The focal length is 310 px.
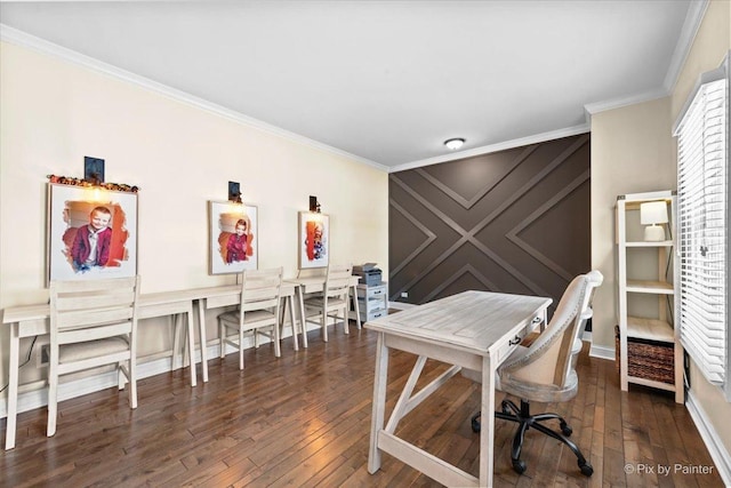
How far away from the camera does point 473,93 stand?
3.02 metres

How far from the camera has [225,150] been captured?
11.1ft

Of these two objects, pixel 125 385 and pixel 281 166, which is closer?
pixel 125 385

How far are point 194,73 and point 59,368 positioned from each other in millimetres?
2441

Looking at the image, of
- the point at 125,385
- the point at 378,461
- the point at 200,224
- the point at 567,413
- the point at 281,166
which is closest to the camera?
the point at 378,461

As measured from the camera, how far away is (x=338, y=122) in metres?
3.73

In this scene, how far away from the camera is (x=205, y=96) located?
10.1 feet

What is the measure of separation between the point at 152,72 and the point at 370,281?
3461 mm

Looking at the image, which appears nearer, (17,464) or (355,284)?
(17,464)

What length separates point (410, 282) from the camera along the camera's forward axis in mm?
5508

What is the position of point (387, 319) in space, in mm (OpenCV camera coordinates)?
(125, 422, 1711)

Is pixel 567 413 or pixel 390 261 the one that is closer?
pixel 567 413

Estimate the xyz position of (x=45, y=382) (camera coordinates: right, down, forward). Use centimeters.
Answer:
(-236, 102, 225)

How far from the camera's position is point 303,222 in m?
4.18

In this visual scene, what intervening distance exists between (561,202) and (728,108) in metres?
2.64

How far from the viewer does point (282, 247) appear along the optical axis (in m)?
3.98

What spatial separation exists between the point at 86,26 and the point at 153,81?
2.25ft

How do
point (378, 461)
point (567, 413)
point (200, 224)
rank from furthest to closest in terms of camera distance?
point (200, 224), point (567, 413), point (378, 461)

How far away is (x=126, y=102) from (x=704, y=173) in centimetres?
423

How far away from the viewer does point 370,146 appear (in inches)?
182

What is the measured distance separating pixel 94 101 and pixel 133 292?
165cm

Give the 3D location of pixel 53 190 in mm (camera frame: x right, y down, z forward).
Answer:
(-2359, -405, 2309)

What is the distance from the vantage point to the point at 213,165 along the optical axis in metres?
3.30
